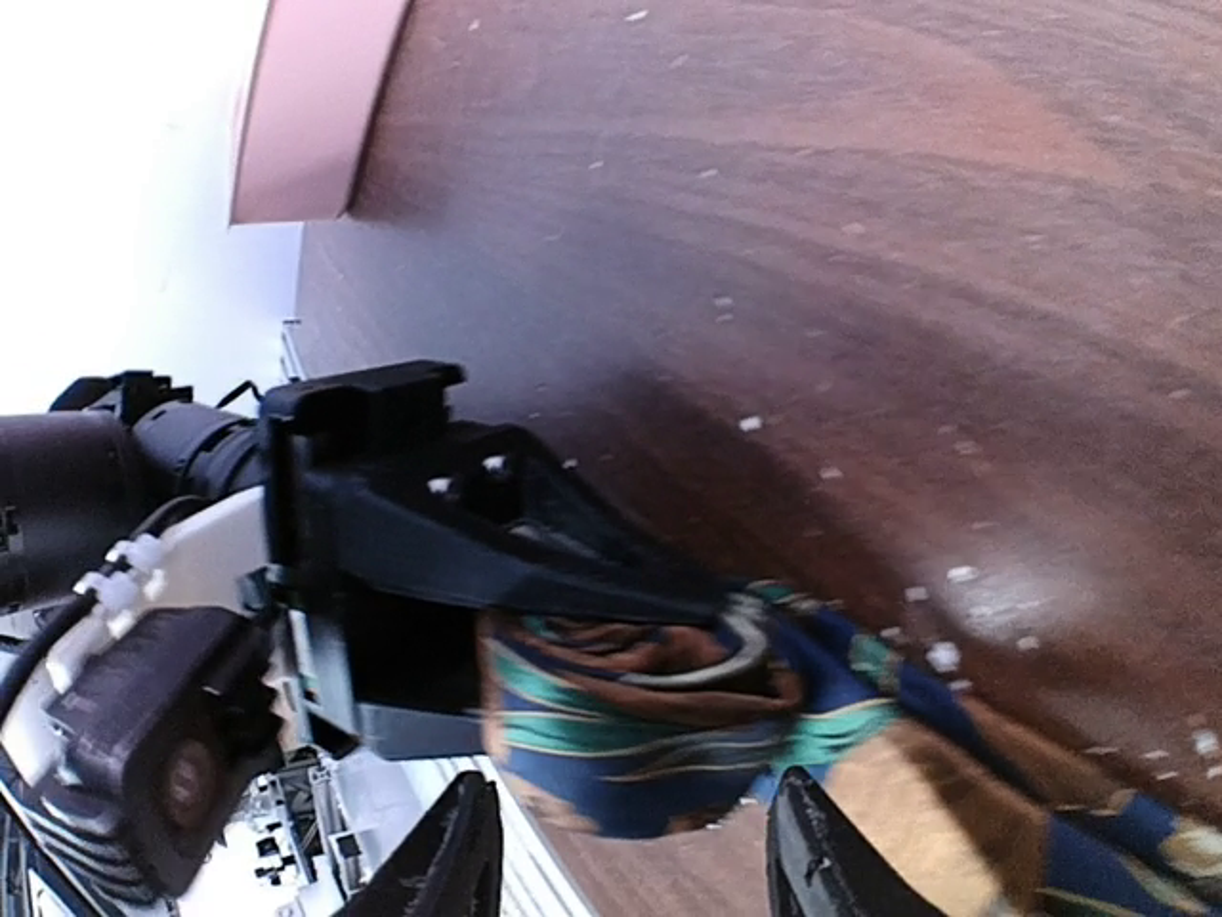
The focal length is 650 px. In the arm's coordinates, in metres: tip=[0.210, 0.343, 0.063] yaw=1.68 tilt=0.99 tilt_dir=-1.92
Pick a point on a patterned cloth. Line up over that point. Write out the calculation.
Patterned cloth: pixel (631, 730)
Going straight down, the gripper lands at: (759, 746)
Gap right in the picture ≈ -0.009 m
Gap up in the picture ≈ 0.008 m
Picture right, in the arm's axes = (cos(yaw), sin(yaw)) = (cos(1.68), sin(1.68)) = (-0.109, 0.994)
Picture up, in the arm's axes = (-sin(yaw), cos(yaw)) = (-0.994, -0.109)
Move = gap right · picture right + gap up · picture up = -0.009 · (-0.109, 0.994) + 0.008 · (-0.994, -0.109) = (-0.007, -0.010) m
Target = tip + move = (0.210, 0.343) + (-0.007, -0.010) = (0.203, 0.333) m
Distance to move = √((-0.007)² + (-0.010)²) = 0.012 m
Lined up to begin with (within 0.02 m)? 0.012 < 0.02, so yes
